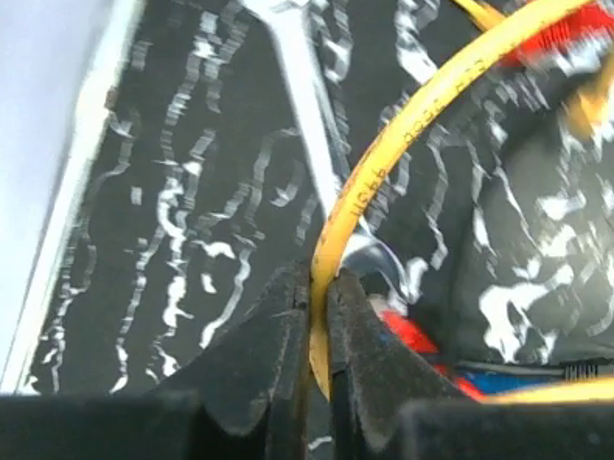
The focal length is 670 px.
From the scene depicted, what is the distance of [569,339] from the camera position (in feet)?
1.096

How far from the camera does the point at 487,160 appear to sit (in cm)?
34.8

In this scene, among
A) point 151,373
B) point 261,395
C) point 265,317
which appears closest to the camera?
point 261,395

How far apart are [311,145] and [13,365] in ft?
0.763

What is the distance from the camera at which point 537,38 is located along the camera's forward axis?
342 millimetres

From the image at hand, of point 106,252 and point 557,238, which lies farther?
point 106,252

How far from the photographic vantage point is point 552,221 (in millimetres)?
338

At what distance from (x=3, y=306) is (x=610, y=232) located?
35.5 centimetres

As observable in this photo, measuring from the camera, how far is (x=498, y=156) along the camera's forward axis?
34.6 centimetres

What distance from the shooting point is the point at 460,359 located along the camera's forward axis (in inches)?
13.63

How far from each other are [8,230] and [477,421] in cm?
42.9

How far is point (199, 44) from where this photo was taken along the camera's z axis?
1.296ft

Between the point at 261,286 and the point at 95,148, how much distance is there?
0.446 feet

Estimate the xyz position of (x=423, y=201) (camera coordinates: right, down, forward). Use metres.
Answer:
(0.062, -0.016, 0.356)

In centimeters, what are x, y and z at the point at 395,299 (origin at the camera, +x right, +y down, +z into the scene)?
(4.7, 3.6, 35.4)

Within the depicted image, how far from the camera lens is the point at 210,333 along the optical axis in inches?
15.25

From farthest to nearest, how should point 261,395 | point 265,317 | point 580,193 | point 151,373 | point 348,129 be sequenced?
1. point 151,373
2. point 348,129
3. point 580,193
4. point 265,317
5. point 261,395

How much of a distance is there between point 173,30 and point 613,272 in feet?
0.921

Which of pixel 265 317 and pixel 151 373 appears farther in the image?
pixel 151 373

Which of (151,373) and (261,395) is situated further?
(151,373)

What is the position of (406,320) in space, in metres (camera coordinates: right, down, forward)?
(0.052, 0.047, 0.350)

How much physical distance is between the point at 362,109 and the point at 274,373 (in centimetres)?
29.4

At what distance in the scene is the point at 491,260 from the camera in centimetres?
34.6
